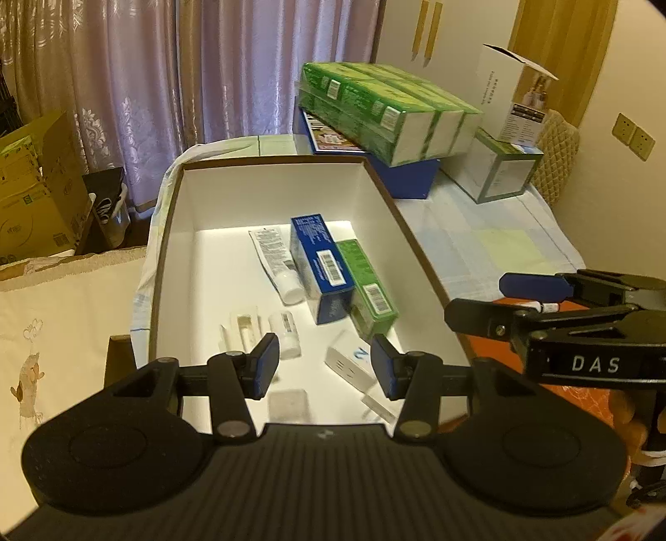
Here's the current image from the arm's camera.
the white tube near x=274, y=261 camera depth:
39.2 centimetres
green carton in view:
1
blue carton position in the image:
x=320, y=266
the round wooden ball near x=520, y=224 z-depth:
no round wooden ball in view
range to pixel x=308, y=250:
34.4 centimetres
